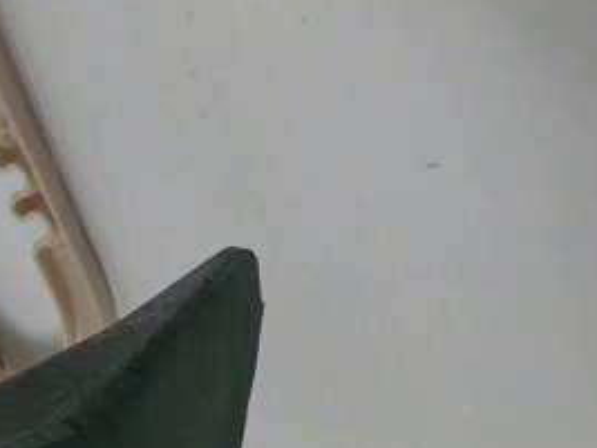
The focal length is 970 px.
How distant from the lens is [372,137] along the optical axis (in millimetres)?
206

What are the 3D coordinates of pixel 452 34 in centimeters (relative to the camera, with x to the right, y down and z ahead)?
(3.1, -3.7, 18.6)

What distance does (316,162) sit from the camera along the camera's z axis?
0.718 feet

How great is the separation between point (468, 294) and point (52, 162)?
0.13 metres

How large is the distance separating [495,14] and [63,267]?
0.522 feet

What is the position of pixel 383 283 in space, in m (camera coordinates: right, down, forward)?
(0.020, 0.013, 0.217)

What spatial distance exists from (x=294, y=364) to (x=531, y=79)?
0.330 ft

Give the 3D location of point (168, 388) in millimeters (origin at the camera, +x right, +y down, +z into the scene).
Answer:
(-13, 17, 107)

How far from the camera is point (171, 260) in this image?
263 mm

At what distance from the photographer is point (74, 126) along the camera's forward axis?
271 mm

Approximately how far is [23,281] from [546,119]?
18.5cm

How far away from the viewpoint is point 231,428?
0.14m

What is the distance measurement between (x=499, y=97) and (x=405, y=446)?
90mm

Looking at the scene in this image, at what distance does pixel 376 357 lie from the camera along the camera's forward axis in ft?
0.74

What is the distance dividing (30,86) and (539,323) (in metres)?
0.16

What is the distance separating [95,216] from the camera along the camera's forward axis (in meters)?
0.28

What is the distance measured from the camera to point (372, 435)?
0.23 m

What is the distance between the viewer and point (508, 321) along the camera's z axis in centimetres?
19.8
